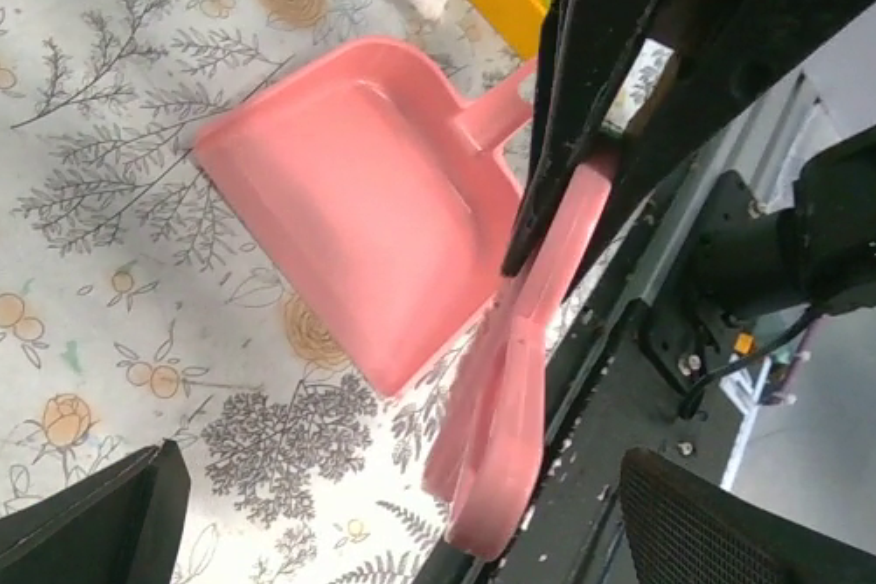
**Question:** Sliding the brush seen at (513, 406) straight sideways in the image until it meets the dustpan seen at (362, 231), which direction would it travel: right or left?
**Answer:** left

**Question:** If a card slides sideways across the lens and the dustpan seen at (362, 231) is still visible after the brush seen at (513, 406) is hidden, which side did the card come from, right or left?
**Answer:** right

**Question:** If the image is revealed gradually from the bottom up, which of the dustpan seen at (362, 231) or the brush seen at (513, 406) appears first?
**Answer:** the brush

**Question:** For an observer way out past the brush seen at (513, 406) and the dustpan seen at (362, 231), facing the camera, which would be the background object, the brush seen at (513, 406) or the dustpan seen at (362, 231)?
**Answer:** the brush

